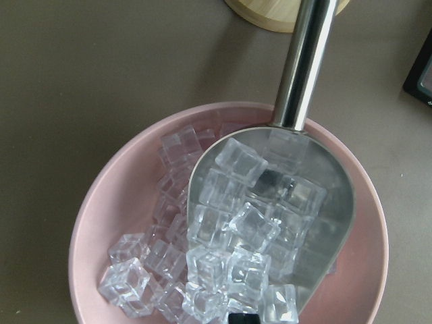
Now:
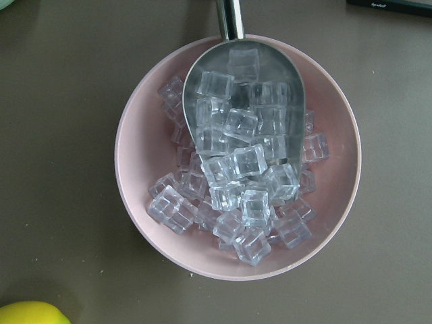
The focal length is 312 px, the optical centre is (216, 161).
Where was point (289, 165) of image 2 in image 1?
[293, 288]
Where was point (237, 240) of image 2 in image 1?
out of view
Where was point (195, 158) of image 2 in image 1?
[180, 230]
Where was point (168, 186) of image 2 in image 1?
[135, 259]
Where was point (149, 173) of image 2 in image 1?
[115, 226]
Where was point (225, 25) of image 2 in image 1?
[285, 105]
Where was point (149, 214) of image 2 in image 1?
[99, 291]
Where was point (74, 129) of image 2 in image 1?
[36, 126]
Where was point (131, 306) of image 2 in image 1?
out of view
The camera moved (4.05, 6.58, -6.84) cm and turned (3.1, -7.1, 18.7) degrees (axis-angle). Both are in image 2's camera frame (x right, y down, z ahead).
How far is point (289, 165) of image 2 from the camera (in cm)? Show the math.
Same point in image 1: (293, 288)
Lens distortion: small
Corrected for the turn = (293, 288) rotated by (-3.1, 7.1, -18.7) degrees = (380, 274)
Shift in y = 274 − 165 = 109 px
Pixels from centre = 274 − 161 = 113 px
Depth = (focal length × move down − pixels from centre × move ahead) / shift = (312 × 6.58 − 113 × (-6.84)) / 109 = (2052.96 − (-772.92)) / 109 = 2825.88 / 109 = 25.9 cm
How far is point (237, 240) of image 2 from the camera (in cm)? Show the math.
Same point in image 1: out of view, so can't triangulate
Depth by eye ≈ 27.0 cm
